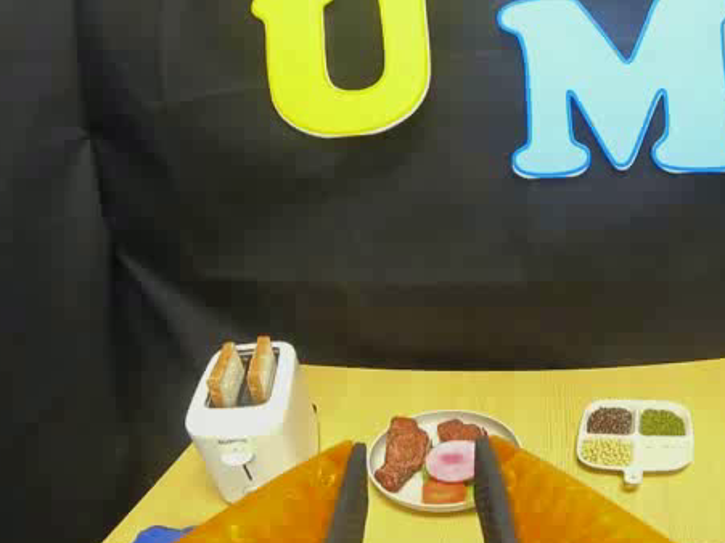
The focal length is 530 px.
The real-world distance between the point at (393,166) and the point at (89,262) is approximately 57 cm.
The point at (393,166) sits 76 cm from the camera.
The z-distance from the camera to the point at (182,304) is 96 cm.
